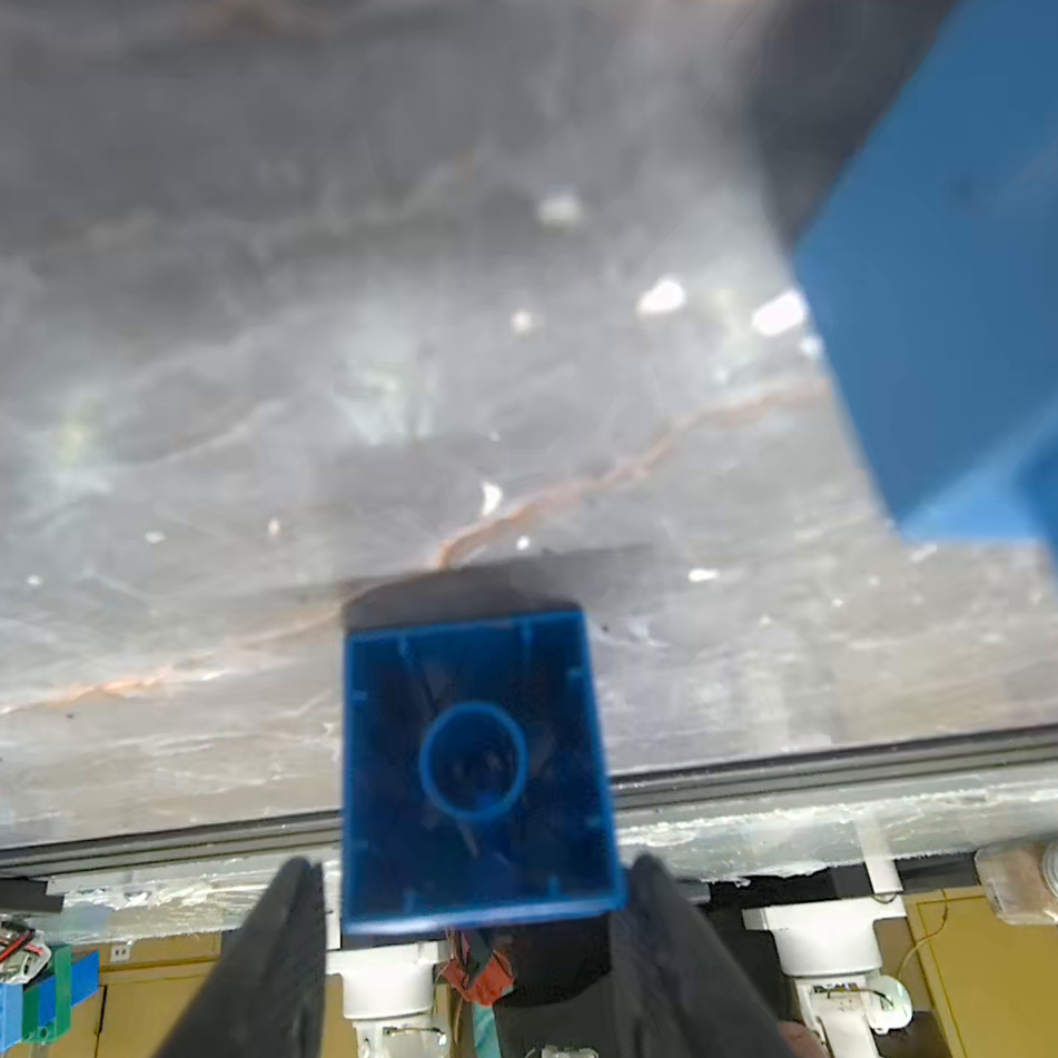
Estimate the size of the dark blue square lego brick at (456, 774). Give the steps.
Actual size: about 3.0 cm
Edges: (345, 786), (603, 760)
Size in the image = sqrt((603 - 345)^2 + (786 - 760)^2) = 259 px
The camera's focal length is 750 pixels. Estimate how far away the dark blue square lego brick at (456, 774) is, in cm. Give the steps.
Distance from the camera = focal length * actual size / size in the image = 750 * 3.0 / 259 = 8.7 cm
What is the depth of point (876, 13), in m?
0.04
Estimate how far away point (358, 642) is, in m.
0.09
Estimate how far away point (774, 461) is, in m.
0.07
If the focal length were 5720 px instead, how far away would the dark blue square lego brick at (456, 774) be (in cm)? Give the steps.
Distance from the camera = focal length * actual size / size in the image = 5720 * 3.0 / 259 = 66.3 cm
